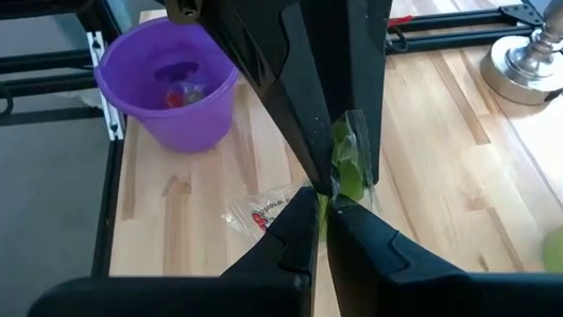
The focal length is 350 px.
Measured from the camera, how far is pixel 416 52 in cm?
59.8

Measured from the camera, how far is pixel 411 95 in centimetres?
54.9

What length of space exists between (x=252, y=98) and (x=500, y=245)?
401mm

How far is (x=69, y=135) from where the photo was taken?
5.023ft

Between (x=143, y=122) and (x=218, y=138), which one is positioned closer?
(x=143, y=122)

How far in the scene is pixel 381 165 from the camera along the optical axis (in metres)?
0.485

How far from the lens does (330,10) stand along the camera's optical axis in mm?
95

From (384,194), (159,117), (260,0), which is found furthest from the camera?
(384,194)

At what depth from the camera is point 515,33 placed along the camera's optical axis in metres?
0.596

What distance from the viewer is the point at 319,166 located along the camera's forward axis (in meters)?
0.096

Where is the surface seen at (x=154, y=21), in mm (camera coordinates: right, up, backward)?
(-165, 178, -451)

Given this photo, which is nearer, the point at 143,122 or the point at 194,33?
the point at 143,122

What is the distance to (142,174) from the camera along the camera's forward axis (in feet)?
1.588

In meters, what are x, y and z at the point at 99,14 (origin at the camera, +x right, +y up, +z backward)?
(-0.241, 0.191, -0.459)

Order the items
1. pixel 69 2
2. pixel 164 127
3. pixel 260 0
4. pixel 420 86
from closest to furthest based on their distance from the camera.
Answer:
pixel 260 0 < pixel 69 2 < pixel 164 127 < pixel 420 86

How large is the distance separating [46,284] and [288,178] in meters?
1.150

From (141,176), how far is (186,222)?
9.8 cm

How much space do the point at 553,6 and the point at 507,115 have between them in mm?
161

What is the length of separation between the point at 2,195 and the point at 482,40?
1.683 m

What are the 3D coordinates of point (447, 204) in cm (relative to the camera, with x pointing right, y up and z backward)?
(22.1, -6.1, -45.2)

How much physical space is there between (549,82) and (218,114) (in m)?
0.507

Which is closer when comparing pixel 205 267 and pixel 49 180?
pixel 205 267

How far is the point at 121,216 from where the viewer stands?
453 millimetres
